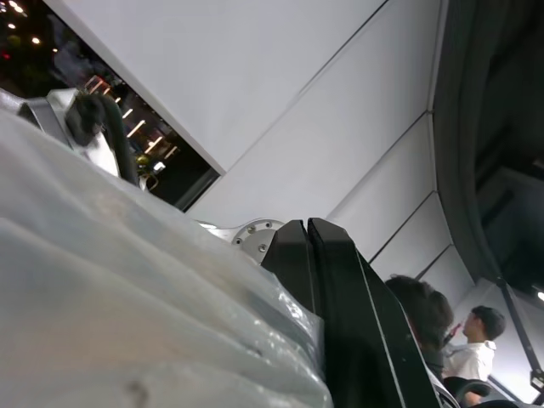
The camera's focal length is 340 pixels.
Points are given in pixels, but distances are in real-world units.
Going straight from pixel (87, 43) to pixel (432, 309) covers 46.8 inches.
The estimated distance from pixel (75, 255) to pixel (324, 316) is 2.1 inches.
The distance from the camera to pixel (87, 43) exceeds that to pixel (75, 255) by 31.4 inches.
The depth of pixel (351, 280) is 2.7 inches.
